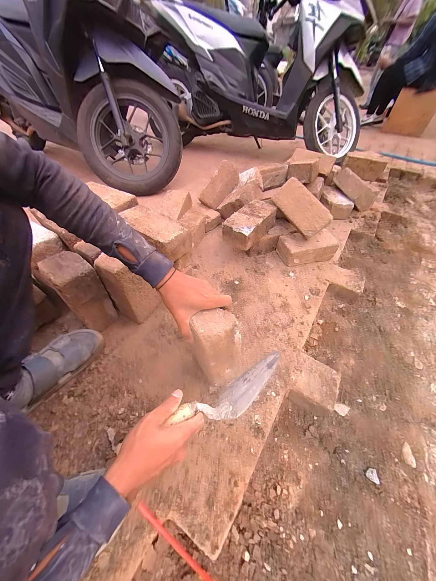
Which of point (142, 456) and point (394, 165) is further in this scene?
point (394, 165)

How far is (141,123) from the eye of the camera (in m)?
1.125

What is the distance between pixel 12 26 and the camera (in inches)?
42.45

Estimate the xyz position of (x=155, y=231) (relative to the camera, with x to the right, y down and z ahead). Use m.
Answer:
(-0.161, -0.154, 0.533)

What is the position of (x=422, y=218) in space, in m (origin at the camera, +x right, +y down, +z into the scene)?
(1.235, -0.434, 1.241)

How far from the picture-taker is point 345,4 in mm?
920

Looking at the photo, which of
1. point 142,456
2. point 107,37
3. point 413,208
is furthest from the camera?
point 413,208

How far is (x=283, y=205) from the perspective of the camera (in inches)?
29.31

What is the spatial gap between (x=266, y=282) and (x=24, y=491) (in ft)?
2.303

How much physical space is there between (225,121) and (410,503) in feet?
6.796

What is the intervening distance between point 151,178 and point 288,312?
1102mm

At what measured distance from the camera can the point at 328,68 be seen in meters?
1.239

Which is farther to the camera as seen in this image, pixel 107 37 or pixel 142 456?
pixel 107 37

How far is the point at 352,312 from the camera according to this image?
0.747 m

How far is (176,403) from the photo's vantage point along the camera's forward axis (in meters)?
0.326

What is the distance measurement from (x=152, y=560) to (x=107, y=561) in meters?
0.089

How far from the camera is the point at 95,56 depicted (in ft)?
3.036

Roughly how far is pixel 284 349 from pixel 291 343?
3.1cm

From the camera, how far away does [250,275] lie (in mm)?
757

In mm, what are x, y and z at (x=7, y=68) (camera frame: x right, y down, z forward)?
(-1193, -1258, 1162)

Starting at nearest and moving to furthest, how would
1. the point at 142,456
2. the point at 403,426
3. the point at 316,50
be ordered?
the point at 142,456, the point at 403,426, the point at 316,50

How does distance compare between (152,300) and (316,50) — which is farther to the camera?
(316,50)

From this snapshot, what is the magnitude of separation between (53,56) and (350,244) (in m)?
1.590
